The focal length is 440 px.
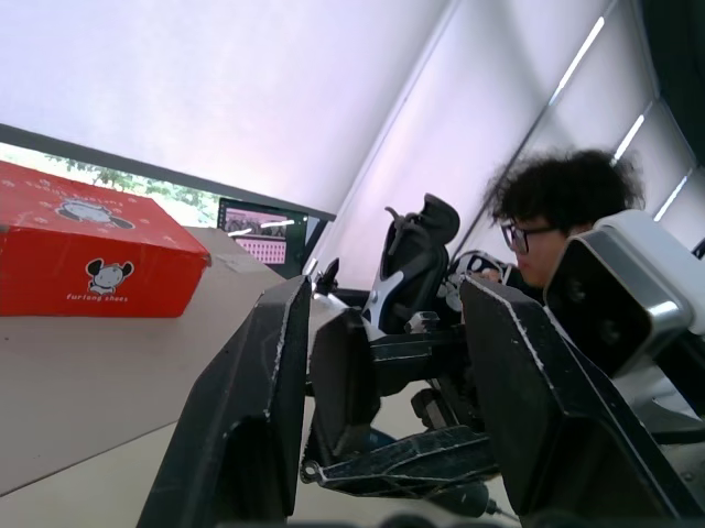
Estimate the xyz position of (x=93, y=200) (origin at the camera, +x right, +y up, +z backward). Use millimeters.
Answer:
(-270, 64, -449)

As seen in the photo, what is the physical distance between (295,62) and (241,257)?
1.557ft

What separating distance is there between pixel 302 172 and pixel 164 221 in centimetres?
66.6

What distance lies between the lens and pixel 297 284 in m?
0.091

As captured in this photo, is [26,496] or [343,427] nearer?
[343,427]

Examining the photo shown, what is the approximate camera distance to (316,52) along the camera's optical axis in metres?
0.975

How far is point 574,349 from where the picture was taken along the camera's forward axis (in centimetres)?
6.9

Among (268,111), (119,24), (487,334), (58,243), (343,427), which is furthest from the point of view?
(268,111)

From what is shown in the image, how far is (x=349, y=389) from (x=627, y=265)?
0.091 meters

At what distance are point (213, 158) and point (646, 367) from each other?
0.898 meters

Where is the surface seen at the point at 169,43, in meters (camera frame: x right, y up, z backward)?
(-0.311, 0.372, -0.732)

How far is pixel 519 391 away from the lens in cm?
7.0

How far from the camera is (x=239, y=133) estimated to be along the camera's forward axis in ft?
3.054

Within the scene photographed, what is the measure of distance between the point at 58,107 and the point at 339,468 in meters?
0.737

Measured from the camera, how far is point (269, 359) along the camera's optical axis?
67mm

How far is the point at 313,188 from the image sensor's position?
1.177 metres

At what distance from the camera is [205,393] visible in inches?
2.52

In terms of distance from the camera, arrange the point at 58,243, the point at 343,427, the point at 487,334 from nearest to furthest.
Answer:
1. the point at 487,334
2. the point at 343,427
3. the point at 58,243

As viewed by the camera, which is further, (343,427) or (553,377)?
(343,427)

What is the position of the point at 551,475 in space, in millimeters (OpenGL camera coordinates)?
(30, -32, -65)

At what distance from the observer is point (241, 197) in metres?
0.999

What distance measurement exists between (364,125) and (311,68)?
0.834 feet

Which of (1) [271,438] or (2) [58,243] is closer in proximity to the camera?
(1) [271,438]
